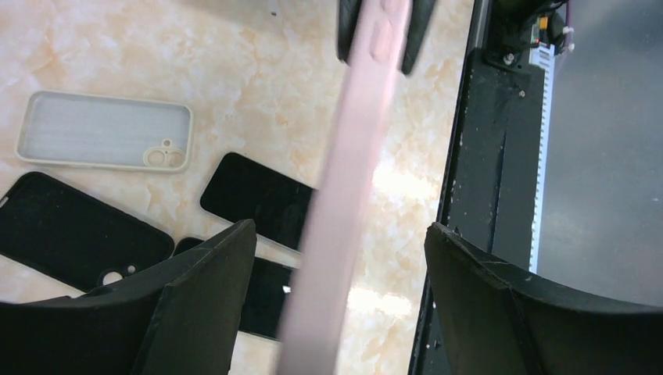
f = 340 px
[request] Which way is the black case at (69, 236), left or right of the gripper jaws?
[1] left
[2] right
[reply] [1] left
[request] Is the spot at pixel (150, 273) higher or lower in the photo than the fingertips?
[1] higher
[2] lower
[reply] [2] lower
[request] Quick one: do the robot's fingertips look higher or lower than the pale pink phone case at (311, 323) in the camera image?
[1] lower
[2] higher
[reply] [2] higher
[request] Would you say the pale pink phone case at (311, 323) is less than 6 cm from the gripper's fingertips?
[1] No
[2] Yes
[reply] [1] No
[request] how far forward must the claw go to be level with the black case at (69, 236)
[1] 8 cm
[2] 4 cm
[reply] [1] 8 cm
